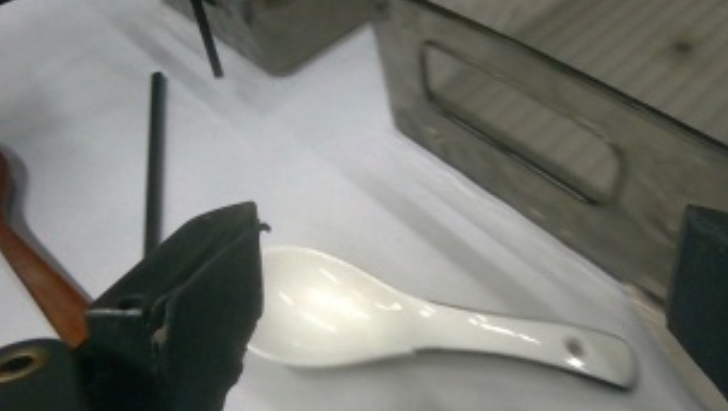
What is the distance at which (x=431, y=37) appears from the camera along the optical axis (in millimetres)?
178

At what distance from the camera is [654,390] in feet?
0.498

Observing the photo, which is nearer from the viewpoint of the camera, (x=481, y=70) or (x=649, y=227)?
(x=649, y=227)

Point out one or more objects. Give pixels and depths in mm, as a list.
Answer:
- white spoon (385, 320): 175 mm

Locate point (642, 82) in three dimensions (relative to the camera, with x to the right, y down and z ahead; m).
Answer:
(0.130, -0.057, 0.232)

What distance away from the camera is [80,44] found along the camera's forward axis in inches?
13.62

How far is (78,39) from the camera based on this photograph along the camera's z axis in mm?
351

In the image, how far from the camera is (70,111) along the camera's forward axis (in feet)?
0.991

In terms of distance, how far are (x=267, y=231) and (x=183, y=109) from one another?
104 millimetres

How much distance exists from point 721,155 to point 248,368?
0.516 ft

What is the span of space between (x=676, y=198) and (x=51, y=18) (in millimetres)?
404

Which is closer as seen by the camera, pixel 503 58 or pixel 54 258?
pixel 503 58

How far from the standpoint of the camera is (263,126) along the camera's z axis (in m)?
0.265

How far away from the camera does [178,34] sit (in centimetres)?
33.3

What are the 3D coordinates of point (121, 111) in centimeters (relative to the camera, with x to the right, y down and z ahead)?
(-13.0, -5.1, 29.4)

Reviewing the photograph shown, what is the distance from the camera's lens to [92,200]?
0.254m

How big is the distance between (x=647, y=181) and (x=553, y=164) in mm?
57

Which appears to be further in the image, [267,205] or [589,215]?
[267,205]
